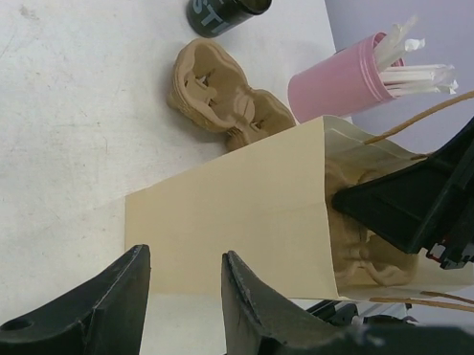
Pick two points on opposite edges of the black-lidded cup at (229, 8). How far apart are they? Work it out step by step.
Actual size ≈ 11.5 cm
Edge pixels: (187, 8), (268, 8)
Size in the image = 268 - 187 = 81 px
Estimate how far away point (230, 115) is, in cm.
49.7
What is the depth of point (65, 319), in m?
0.078
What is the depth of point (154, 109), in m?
0.488
